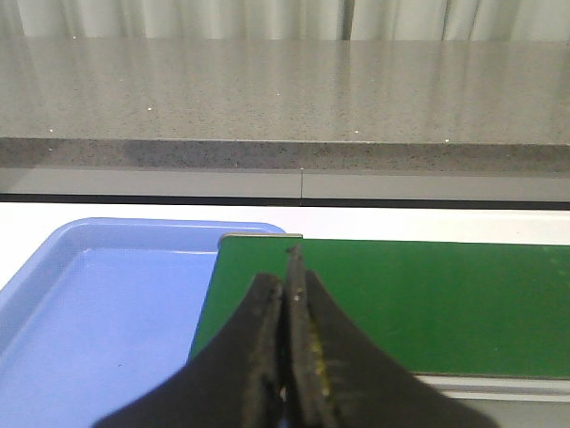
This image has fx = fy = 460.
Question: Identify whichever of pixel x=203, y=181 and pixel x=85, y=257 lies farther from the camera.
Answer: Pixel x=203, y=181

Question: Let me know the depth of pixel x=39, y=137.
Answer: 57.8 centimeters

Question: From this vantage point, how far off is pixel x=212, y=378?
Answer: 7.1 centimeters

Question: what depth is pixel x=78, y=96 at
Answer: 72.0 centimeters

